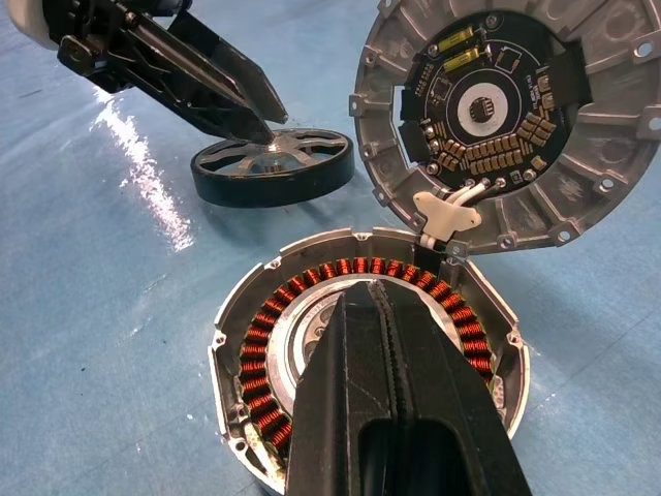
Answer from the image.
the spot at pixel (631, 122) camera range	10.3 cm
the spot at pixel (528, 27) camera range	11.3 cm
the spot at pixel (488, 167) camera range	13.4 cm
